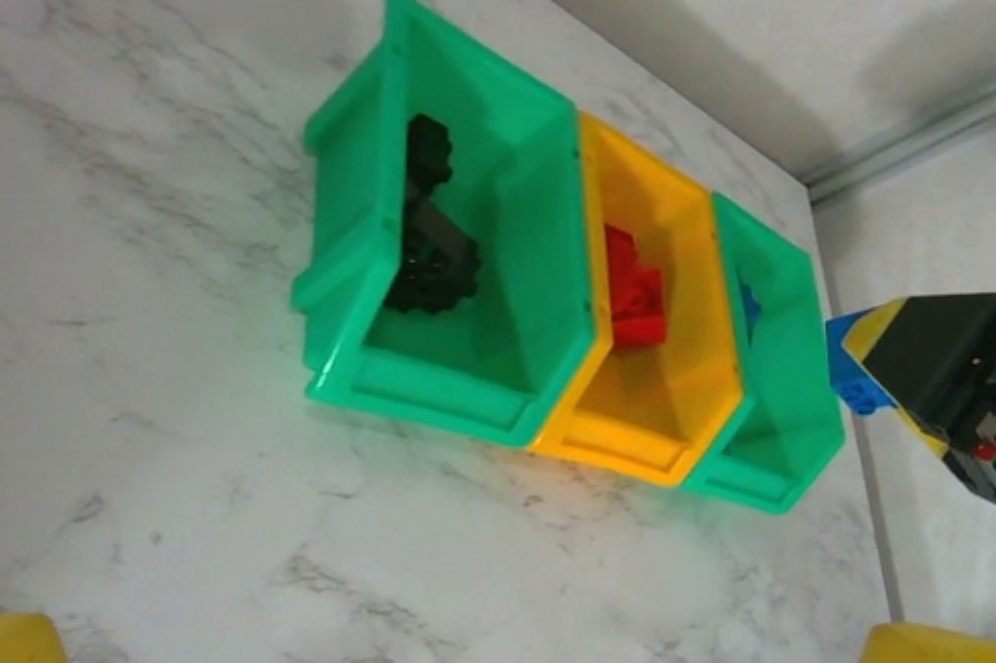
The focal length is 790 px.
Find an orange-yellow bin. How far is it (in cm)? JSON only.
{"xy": [626, 433], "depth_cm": 41.5}
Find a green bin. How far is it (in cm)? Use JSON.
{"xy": [425, 367], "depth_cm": 33.8}
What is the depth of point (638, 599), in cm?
45.5
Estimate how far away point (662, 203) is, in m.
0.481
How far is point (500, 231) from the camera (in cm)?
42.8
